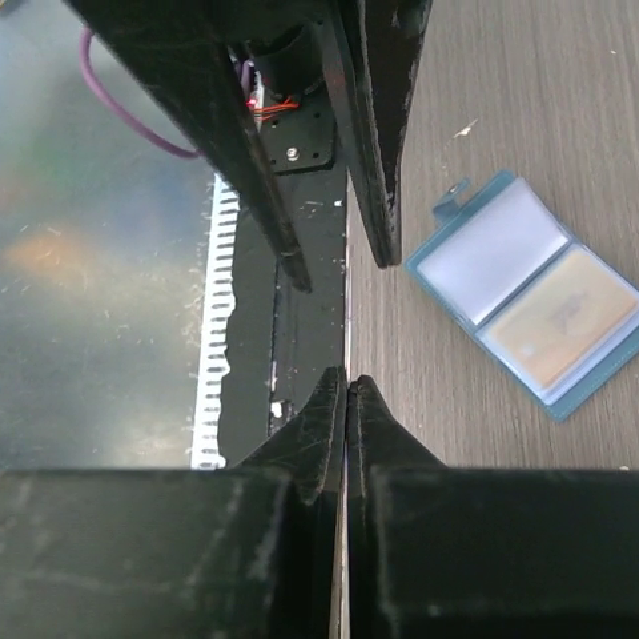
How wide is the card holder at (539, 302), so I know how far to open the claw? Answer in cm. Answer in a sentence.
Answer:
The card holder at (539, 302) is roughly 10.1 centimeters across.
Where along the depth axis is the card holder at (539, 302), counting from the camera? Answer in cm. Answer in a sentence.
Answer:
The z-distance from the camera to the card holder at (539, 302) is 35.9 centimeters.
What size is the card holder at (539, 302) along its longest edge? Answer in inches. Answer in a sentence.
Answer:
The physical length of the card holder at (539, 302) comes to roughly 6.5 inches.
